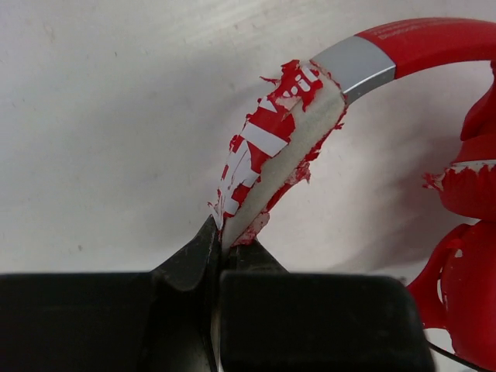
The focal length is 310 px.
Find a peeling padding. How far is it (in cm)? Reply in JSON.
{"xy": [281, 137], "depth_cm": 8.7}
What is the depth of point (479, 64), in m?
0.164
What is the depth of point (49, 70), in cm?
14.7
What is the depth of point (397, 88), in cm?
16.5
